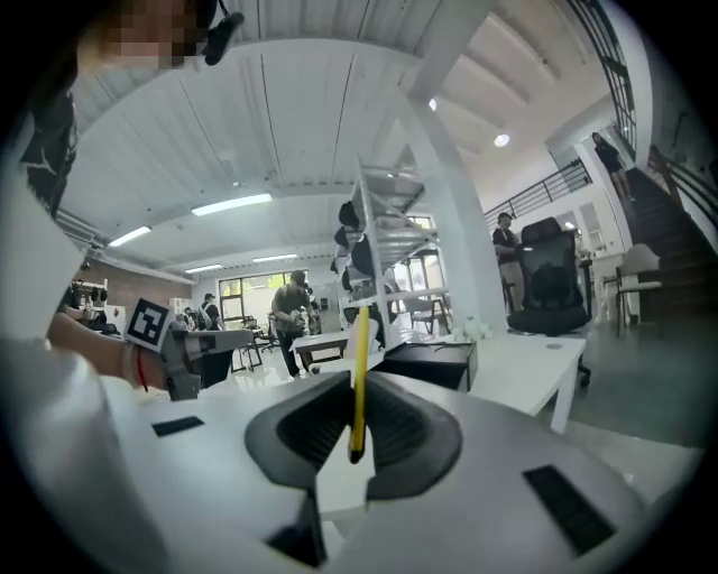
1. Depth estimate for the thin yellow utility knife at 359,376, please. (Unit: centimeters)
I'd say 10.2 centimeters.
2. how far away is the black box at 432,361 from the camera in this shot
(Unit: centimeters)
38.7 centimeters, roughly.
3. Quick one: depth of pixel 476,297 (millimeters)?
Roughly 783 millimeters from the viewpoint.
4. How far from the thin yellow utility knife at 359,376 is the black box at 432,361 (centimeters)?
Just about 36.0 centimeters.
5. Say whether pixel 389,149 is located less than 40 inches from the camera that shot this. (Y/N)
N.
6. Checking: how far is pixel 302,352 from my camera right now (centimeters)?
The depth is 159.1 centimeters.
